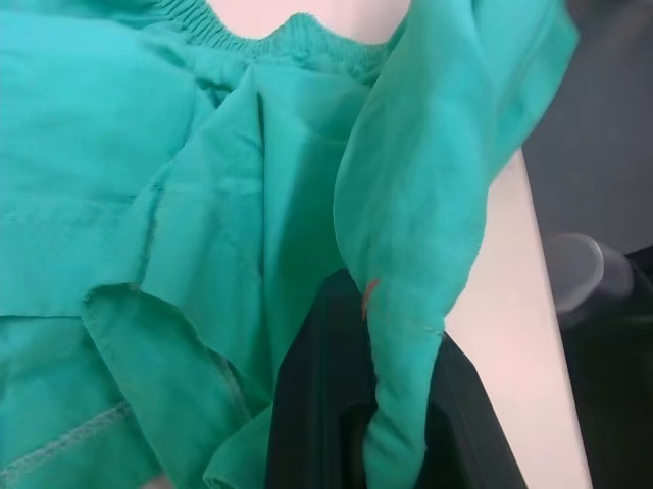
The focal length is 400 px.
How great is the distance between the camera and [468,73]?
0.222ft

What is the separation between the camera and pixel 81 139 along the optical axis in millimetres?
131

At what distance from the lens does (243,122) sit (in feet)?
0.44

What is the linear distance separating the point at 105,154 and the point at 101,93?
0.03 m

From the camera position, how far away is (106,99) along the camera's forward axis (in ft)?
0.46

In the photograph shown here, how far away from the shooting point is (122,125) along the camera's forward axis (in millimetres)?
137

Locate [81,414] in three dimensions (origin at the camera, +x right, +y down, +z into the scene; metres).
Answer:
(-0.061, 0.042, 0.099)

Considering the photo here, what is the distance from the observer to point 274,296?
10.6cm

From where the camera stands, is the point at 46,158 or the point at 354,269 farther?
the point at 46,158

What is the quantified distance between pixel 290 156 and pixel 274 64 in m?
0.07

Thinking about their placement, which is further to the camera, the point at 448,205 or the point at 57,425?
the point at 57,425

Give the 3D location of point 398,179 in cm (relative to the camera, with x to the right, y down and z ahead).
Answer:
(1.2, -1.1, 6.7)

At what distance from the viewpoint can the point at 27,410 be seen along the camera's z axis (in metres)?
0.10

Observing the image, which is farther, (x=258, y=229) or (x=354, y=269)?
(x=258, y=229)

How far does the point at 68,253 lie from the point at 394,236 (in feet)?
0.32

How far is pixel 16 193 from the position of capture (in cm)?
11.9

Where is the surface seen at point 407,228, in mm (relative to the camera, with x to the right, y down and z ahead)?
(13, -3, 63)

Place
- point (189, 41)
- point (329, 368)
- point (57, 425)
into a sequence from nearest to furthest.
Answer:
point (329, 368) < point (57, 425) < point (189, 41)

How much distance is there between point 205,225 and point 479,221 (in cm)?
7.5

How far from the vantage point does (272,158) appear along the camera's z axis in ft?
0.41

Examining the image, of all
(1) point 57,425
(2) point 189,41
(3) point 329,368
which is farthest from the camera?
(2) point 189,41
